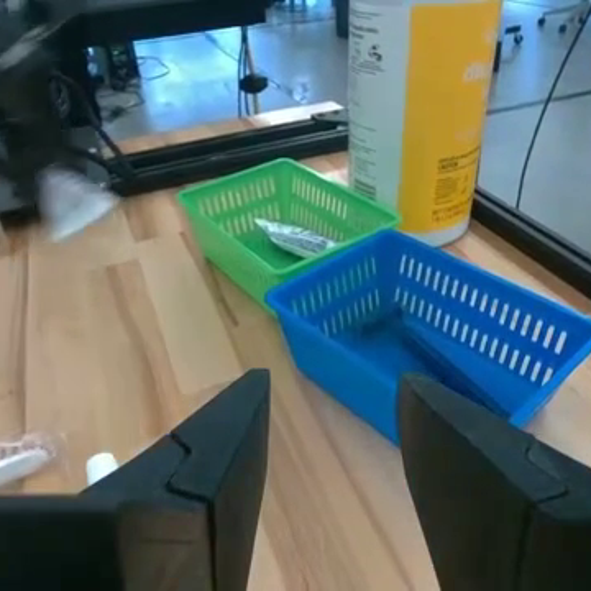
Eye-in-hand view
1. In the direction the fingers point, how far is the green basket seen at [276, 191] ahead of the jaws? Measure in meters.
0.384 meters forward.
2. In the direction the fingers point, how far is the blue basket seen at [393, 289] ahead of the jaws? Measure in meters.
0.256 meters forward.
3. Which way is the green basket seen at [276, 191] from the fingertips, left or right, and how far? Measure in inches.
About 1.0 inches left.
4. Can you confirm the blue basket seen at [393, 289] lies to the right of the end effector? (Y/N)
Y
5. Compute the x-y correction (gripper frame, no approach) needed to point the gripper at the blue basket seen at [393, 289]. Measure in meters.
Move 0.059 meters right and 0.070 meters down.
